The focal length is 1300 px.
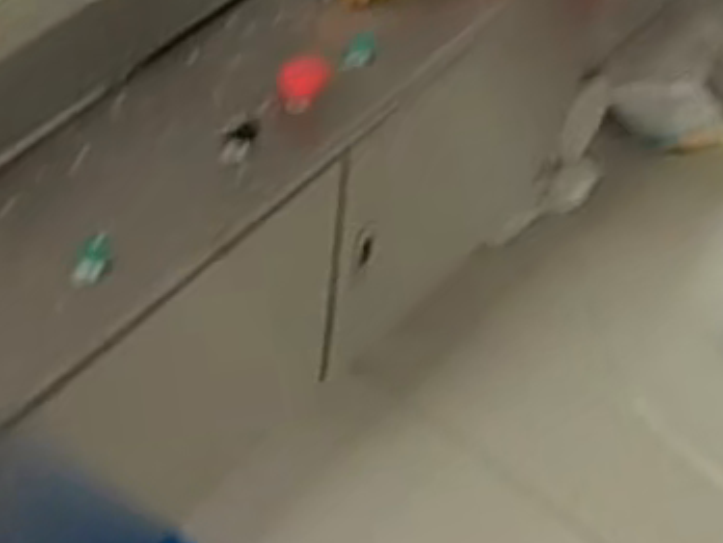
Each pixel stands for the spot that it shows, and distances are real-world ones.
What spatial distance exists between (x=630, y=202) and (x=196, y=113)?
3.442ft

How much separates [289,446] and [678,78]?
0.94 m

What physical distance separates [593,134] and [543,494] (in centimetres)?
61.3

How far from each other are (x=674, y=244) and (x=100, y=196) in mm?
1166

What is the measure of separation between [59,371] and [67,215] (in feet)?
0.43

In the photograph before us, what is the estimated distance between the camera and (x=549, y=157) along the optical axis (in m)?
1.83

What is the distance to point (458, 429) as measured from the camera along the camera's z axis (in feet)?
5.62

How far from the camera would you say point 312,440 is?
5.508ft

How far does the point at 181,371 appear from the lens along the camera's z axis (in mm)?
1584

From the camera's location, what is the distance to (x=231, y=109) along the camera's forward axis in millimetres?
1162

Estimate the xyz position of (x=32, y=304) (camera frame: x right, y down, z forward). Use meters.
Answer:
(-0.264, 0.027, 1.020)

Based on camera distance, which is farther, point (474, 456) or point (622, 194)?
point (622, 194)

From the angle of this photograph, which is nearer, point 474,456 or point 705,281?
point 474,456

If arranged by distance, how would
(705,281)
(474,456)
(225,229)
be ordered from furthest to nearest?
(705,281) → (474,456) → (225,229)

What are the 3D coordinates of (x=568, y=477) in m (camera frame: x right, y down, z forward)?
(0.257, 0.260, 1.709)

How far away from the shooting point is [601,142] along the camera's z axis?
210.6cm

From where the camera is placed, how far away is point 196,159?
43.83 inches

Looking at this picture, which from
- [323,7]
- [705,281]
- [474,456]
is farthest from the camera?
[705,281]

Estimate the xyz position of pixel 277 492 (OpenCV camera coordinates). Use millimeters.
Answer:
(-107, 277, 1643)

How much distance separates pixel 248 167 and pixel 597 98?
1.00m

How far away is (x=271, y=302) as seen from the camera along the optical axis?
63.85 inches

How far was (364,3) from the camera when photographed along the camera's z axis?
50.34 inches
